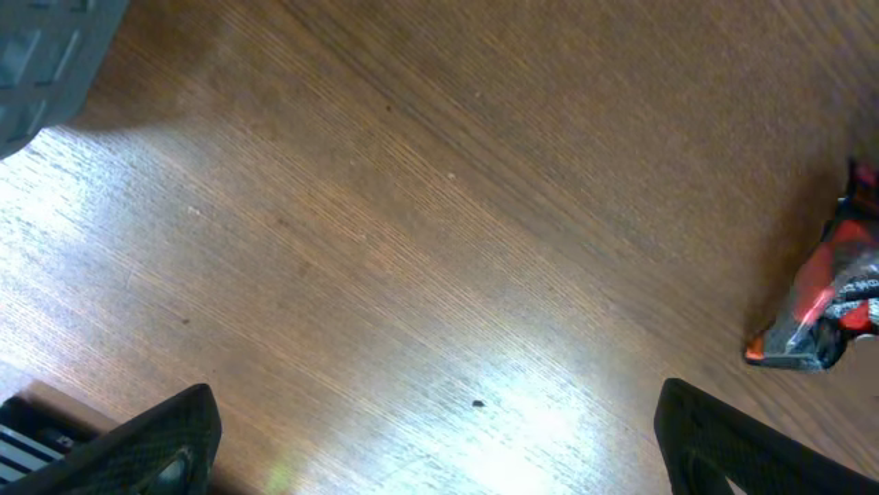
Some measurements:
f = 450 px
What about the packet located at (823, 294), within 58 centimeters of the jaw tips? yes
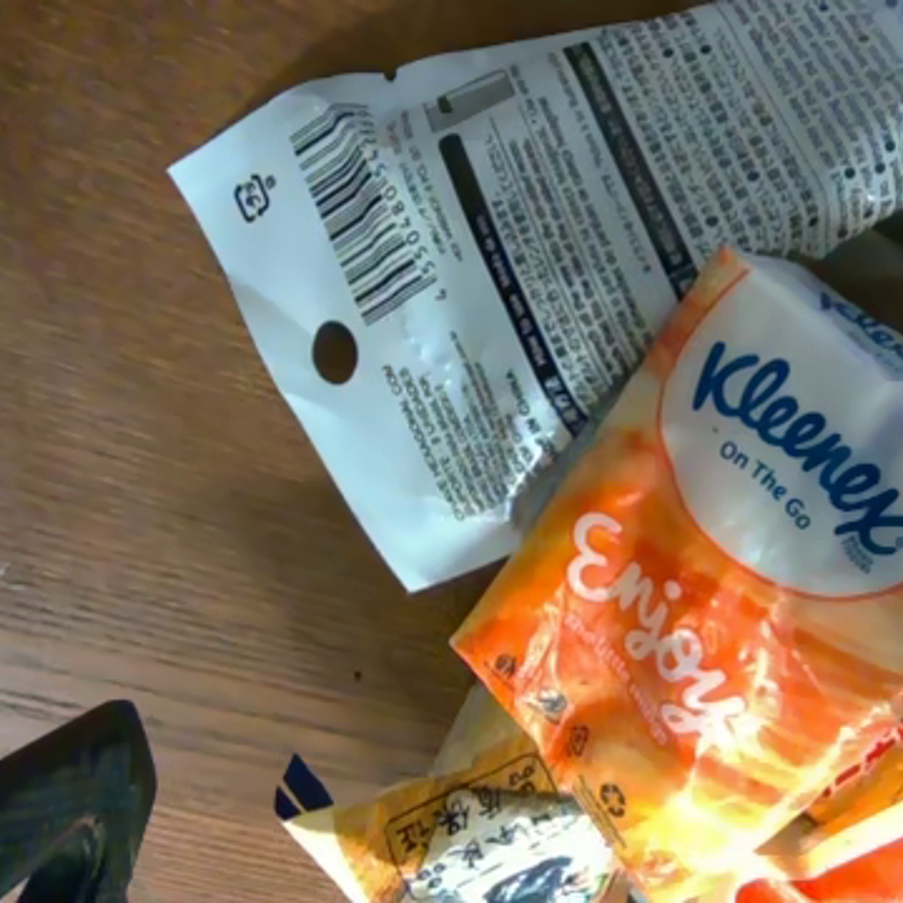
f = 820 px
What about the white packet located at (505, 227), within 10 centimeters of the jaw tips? yes
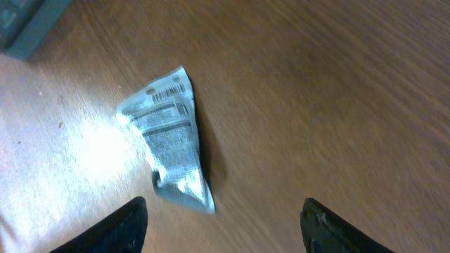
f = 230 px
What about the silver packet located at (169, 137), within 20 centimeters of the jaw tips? yes
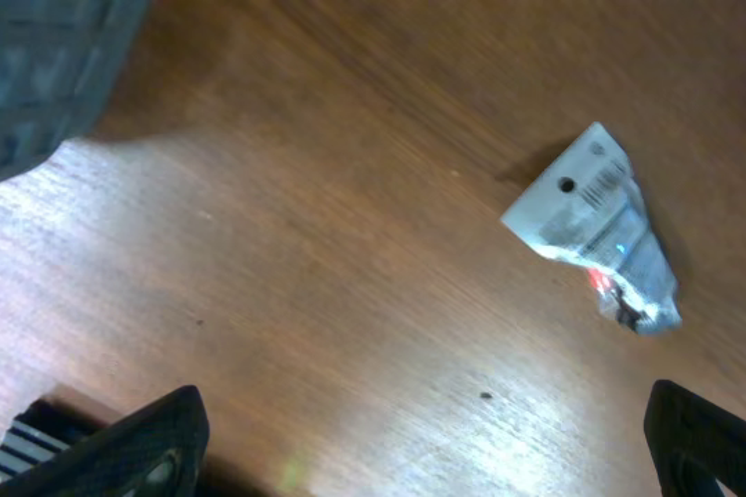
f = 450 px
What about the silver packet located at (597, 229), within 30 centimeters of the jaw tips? yes
